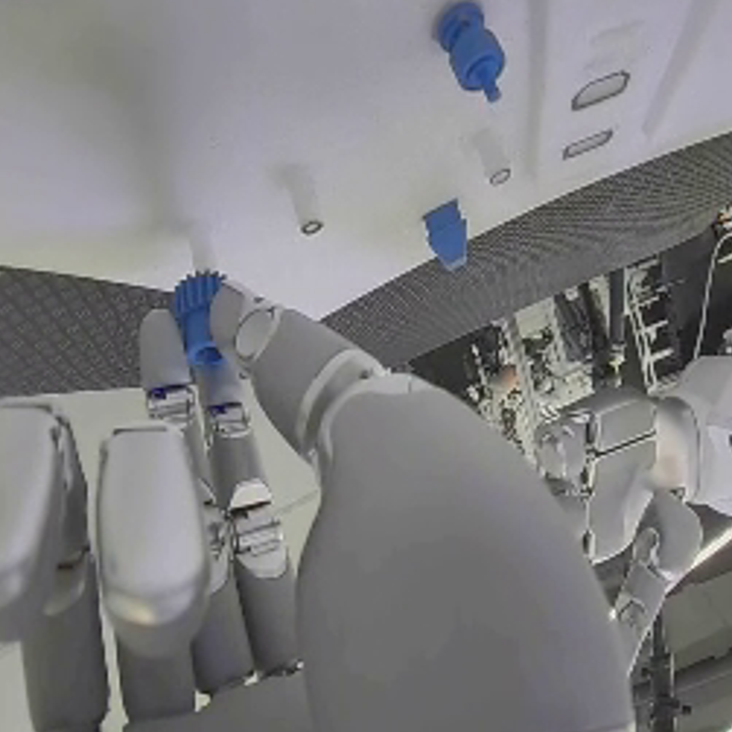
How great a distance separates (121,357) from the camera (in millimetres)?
214

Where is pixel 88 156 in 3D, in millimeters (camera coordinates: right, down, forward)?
(-73, -49, 86)

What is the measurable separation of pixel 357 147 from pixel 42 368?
0.188m

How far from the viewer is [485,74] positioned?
0.096 metres

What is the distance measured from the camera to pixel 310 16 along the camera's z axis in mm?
83

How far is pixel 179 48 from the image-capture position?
2.94 inches

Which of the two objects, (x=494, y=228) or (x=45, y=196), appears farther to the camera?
(x=494, y=228)

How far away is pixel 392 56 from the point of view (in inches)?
4.06

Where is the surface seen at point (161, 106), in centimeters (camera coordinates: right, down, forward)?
(-5.0, -5.5, 8.6)

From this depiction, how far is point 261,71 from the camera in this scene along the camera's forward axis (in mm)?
92

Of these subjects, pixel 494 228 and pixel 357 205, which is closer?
pixel 357 205

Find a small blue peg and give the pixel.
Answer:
(196, 293)

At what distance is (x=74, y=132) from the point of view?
0.077m

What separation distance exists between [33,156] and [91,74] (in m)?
0.026

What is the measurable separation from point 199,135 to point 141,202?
29mm

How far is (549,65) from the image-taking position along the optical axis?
11.1 centimetres

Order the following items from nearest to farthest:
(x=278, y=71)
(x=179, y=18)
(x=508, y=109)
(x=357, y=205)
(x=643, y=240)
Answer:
(x=179, y=18) < (x=278, y=71) < (x=508, y=109) < (x=357, y=205) < (x=643, y=240)

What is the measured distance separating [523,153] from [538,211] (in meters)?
0.098
